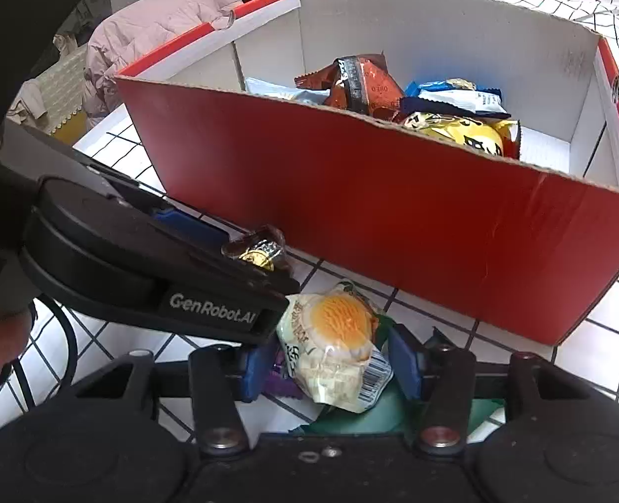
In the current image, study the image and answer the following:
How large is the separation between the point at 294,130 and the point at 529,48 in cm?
22.7

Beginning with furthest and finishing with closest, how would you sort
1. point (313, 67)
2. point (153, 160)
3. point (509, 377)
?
point (313, 67), point (153, 160), point (509, 377)

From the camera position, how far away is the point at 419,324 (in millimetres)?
181

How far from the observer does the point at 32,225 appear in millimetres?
68

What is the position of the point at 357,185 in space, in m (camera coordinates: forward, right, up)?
(0.144, 0.019, 0.026)

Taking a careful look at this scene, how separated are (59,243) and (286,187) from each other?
0.118 m

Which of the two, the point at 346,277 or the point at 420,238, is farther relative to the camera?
the point at 346,277

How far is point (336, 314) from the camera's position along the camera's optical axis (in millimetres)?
158

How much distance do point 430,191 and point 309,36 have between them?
0.278m

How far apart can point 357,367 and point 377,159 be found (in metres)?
0.081

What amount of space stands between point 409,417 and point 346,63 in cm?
23.3

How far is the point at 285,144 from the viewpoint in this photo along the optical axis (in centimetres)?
14.6

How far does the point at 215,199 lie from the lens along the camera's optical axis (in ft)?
0.745

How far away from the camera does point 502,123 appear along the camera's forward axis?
0.592 feet

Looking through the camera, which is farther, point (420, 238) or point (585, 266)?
point (420, 238)

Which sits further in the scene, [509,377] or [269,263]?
[269,263]

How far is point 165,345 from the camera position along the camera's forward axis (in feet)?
0.633

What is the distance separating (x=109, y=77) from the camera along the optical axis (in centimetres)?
85.6

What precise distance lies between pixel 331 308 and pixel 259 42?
239mm

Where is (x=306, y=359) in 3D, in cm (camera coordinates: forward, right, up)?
(14.6, -0.2, -4.4)

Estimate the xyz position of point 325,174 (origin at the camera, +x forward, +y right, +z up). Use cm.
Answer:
(14.8, 0.6, 3.1)

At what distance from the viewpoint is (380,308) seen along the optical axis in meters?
0.190

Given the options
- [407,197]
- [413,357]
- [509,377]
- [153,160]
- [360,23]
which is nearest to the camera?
[509,377]
